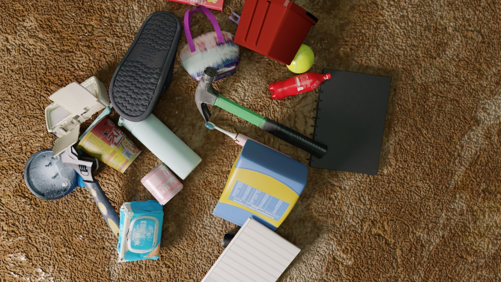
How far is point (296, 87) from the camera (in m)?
0.80
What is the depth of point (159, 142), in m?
0.79
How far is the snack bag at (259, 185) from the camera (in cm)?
81.8
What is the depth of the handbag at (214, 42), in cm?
81.4
